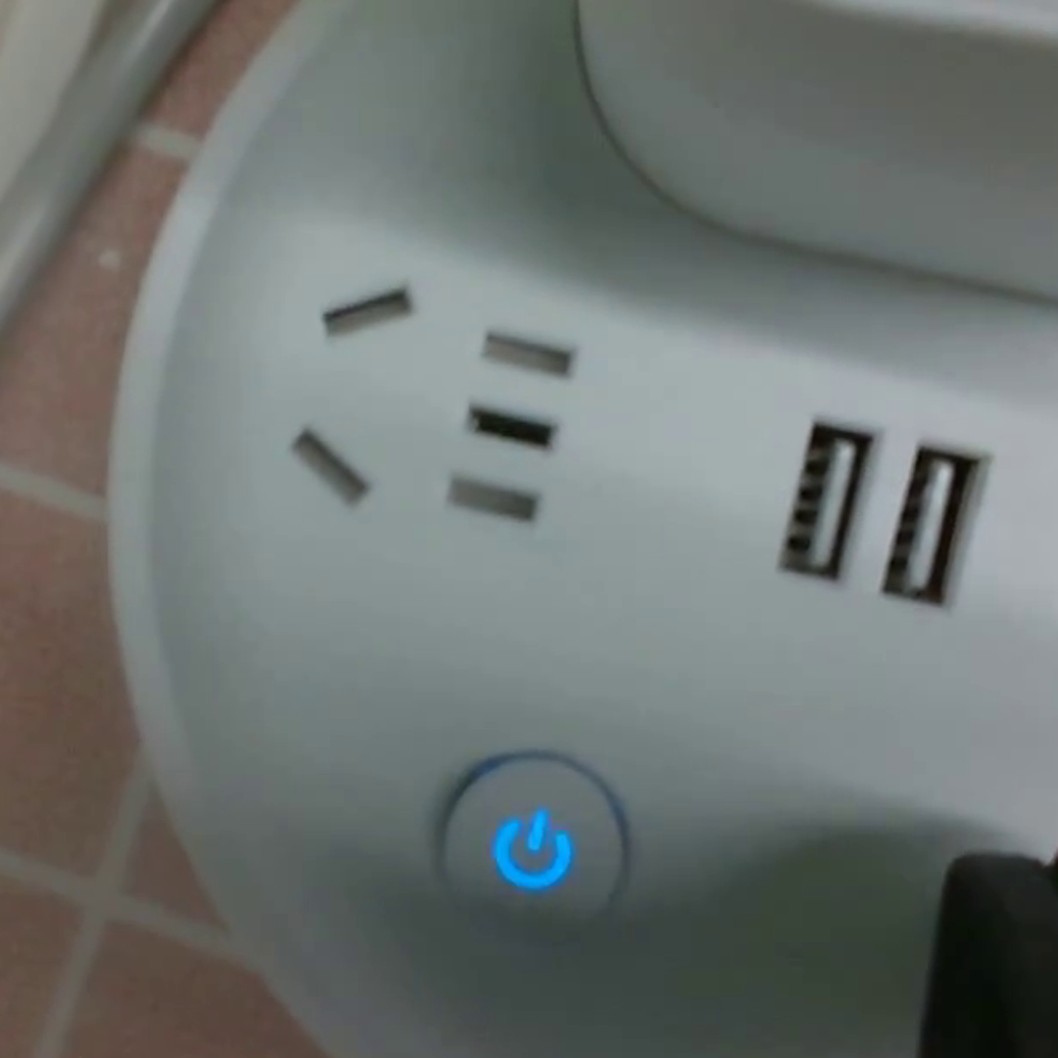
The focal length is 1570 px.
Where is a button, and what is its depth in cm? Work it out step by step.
Pixel: (537, 831)
Opposite edges: (443, 838), (624, 838)
Size in the image = 624 - 443 = 181 px
Real size ≈ 1.5 cm
Distance from the camera = focal length × real size / size in the image = 1570 × 1.5 / 181 = 13.0 cm
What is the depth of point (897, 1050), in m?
0.13
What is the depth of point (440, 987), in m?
0.13
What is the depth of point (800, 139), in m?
0.10
